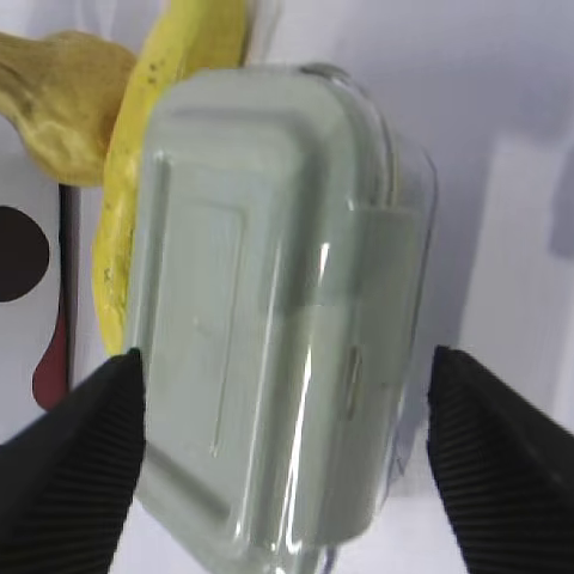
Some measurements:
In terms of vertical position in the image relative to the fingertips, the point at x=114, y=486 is further down.
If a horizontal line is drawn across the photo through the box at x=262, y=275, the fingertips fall below it.
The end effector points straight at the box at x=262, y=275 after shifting 5 mm left and 8 mm up.
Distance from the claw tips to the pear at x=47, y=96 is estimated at 209 mm.
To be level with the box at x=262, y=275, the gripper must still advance 38 mm.
